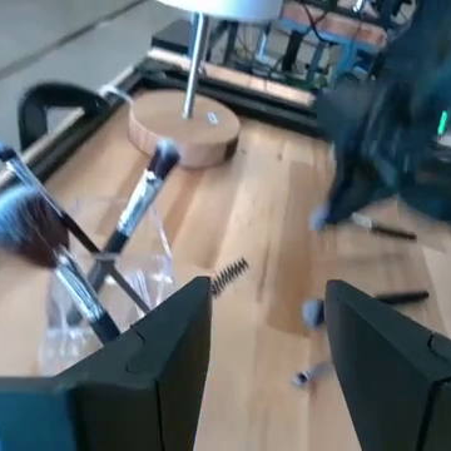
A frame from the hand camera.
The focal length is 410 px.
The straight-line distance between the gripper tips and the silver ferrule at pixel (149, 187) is 194mm.
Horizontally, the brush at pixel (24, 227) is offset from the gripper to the left.
